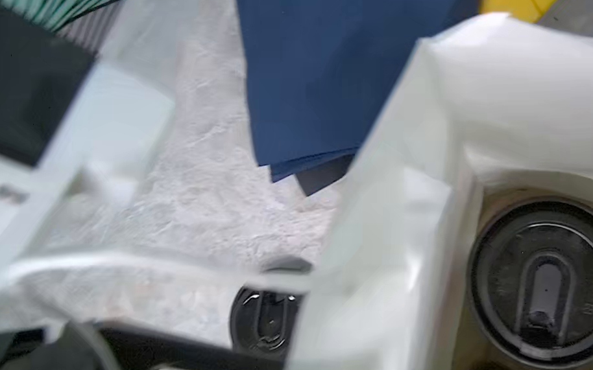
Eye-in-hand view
**depth check: the lidded cups at 550,287 vs pixel 211,26, which is farther**
pixel 211,26

**Pixel 33,142 and pixel 176,176: which of them is farther from the lens?**
pixel 176,176

**distance from camera to pixel 463,91, in centimetres? Digits only.**
14.8

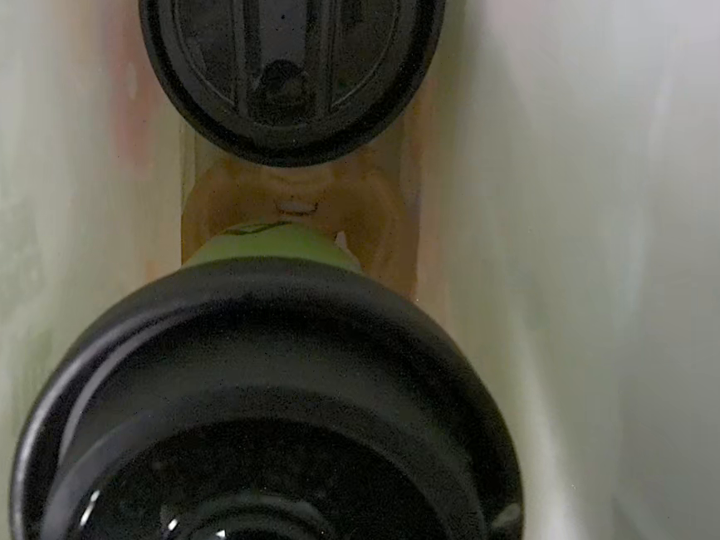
**depth check: pixel 492,452 vs pixel 242,459, which is farther**
pixel 492,452

**distance from camera to pixel 90,468, in centimetres? Digits only.**
7.0

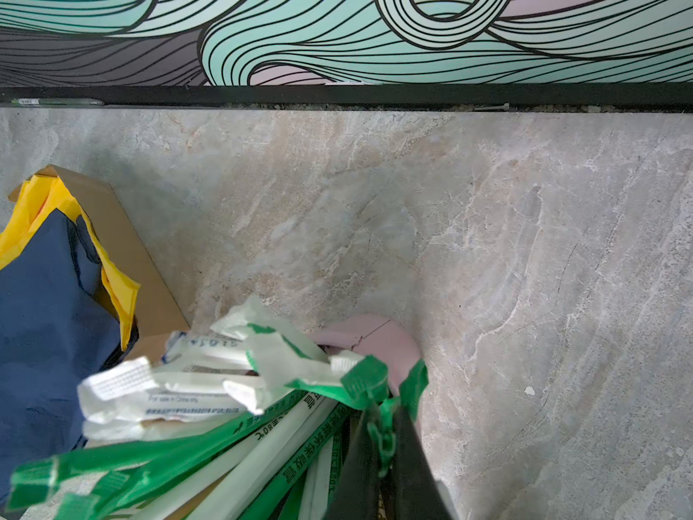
**depth check: pixel 409,56 vs pixel 155,382, which is farther**
pixel 409,56

**distance from camera to pixel 386,188, in centimetres? Digits only.**
30.1

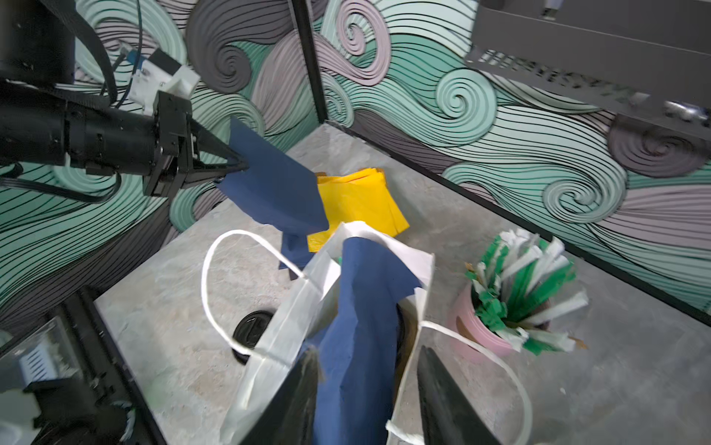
**depth check: the white bag at 404,250 vs the tabletop at 173,308, which is farther**
tabletop

**distance from camera to the navy napkin at 277,184, in centimetres? Digits only.**
37.3

